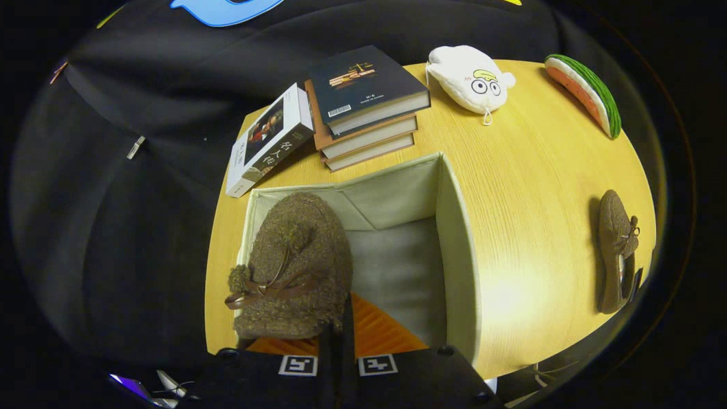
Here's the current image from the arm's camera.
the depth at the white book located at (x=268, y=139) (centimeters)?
About 39.5 cm from the camera.
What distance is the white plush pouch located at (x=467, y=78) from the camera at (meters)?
I'd estimate 0.322 m.
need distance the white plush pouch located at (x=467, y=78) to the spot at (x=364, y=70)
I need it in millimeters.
The distance is about 195 mm.
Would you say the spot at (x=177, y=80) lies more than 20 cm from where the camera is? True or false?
True
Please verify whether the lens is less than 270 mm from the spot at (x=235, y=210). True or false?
False
